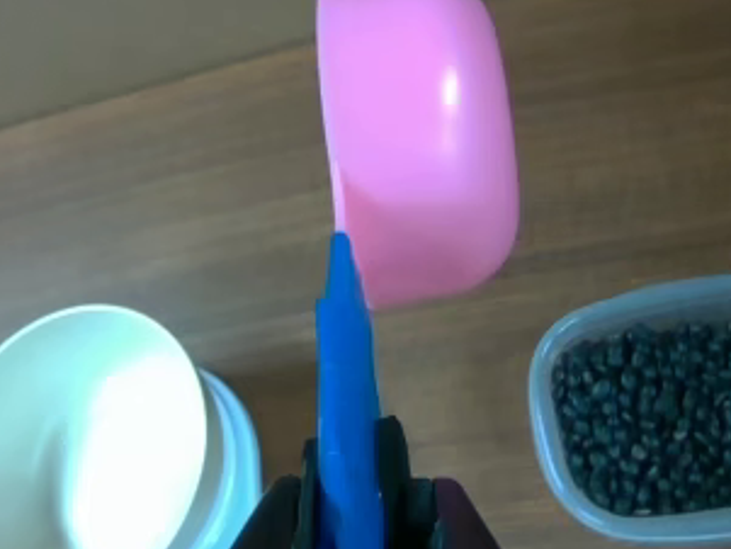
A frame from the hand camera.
(1) Can you measure pixel (x=30, y=265) to pixel (x=581, y=399)? Give it in m. Leave out the unit.
Solution: 0.435
(2) Estimate depth: pixel (x=693, y=528). Give it in m. Leave out the unit.
Solution: 0.362
(3) Which is closer to where the photo was taken from, pixel (x=363, y=382) or pixel (x=610, y=382)?
Solution: pixel (x=363, y=382)
(4) depth from camera for pixel (x=30, y=265)
Give it in m. Leave out the unit.
Solution: 0.617
(5) Is pixel (x=528, y=365) nearer to the camera than pixel (x=139, y=112), or the other way round?
Solution: pixel (x=528, y=365)
